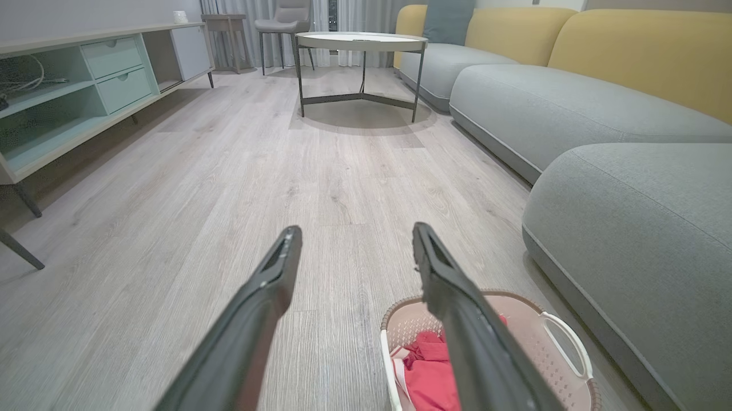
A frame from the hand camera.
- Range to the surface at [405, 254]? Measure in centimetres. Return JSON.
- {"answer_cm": 80.7}
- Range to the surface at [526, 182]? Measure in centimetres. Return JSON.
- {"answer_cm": 117.1}
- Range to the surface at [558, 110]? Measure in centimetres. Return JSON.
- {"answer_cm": 97.1}
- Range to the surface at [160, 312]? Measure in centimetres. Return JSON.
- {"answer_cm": 63.5}
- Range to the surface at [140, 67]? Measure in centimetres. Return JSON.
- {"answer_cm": 144.4}
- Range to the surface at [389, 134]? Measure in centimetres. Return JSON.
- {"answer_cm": 161.7}
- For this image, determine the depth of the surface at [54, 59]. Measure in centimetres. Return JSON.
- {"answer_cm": 107.9}
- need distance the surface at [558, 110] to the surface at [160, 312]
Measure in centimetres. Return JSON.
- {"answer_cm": 134.3}
